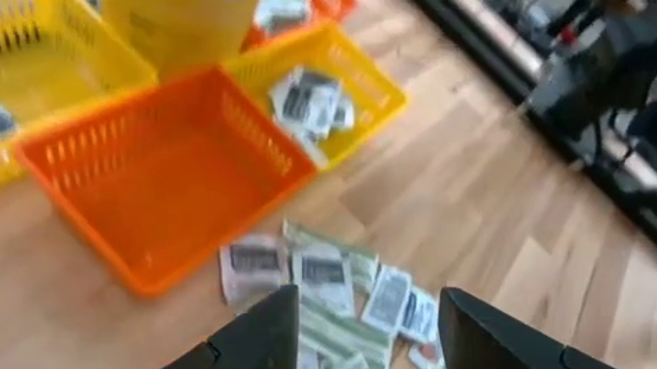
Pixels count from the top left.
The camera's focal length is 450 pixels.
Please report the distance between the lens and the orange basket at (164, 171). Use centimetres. 33 centimetres
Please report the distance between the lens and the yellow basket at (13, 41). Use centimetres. 31 centimetres
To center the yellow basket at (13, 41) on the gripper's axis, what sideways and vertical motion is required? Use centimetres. Left: 23 centimetres, then up: 8 centimetres
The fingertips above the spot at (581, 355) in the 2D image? Yes
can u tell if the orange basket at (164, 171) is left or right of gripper Left
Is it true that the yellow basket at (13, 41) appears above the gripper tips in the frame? Yes
